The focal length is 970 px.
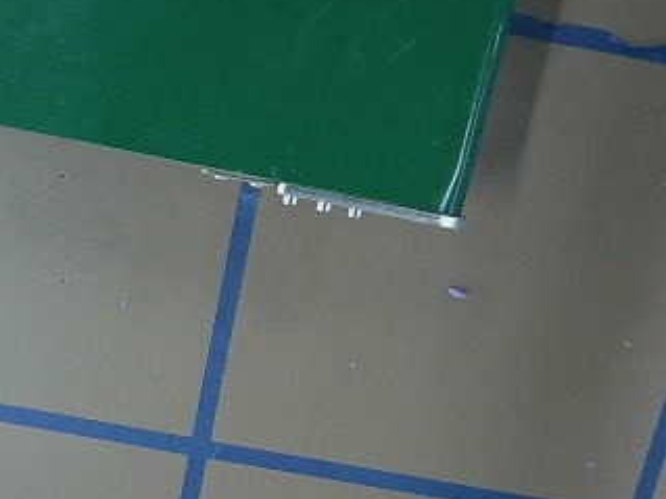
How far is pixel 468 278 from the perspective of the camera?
499 millimetres

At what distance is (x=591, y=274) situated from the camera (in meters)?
0.505

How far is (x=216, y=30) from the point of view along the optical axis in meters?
0.395

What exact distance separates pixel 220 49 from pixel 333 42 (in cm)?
4.6

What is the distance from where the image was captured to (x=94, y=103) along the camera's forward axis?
1.296 ft

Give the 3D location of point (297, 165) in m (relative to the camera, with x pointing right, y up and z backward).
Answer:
(-0.015, 0.035, -0.407)

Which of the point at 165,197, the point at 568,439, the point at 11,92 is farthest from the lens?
the point at 568,439

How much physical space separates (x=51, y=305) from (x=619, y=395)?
300 mm

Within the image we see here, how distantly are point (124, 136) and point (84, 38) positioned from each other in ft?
0.138

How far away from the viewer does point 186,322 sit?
49.1 centimetres

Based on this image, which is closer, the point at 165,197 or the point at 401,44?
the point at 401,44

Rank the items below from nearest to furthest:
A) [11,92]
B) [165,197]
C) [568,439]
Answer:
[11,92] < [165,197] < [568,439]

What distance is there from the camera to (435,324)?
0.503 meters

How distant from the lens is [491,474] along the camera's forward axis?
0.521 m

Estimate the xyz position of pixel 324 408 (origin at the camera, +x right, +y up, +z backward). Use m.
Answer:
(-0.004, -0.084, -0.506)

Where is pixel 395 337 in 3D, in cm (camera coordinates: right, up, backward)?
(3.2, -4.5, -50.2)

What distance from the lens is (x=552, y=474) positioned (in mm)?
524

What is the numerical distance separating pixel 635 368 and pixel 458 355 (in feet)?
0.304

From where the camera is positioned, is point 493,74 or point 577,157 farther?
point 577,157

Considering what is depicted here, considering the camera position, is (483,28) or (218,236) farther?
(218,236)

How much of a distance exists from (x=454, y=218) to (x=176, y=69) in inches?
5.19

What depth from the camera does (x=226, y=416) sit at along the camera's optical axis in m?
0.503

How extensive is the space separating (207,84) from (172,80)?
15 mm
